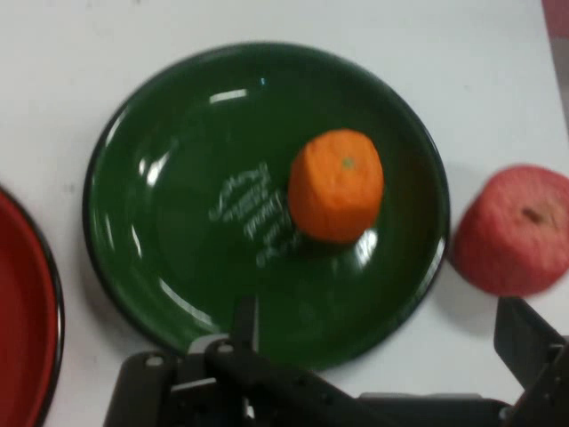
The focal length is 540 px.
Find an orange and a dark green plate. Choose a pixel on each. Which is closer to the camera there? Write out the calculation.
Orange: pixel (336, 185), depth ≈ 31.3 cm
Dark green plate: pixel (160, 178), depth ≈ 35.0 cm
Comparison: 31.3 < 35.0
Closer: orange
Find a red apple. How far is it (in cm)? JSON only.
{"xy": [516, 229], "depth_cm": 29.9}
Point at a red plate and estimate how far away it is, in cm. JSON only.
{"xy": [22, 311], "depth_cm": 30.9}
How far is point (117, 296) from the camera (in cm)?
29.8
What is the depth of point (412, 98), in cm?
39.5
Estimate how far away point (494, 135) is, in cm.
38.6
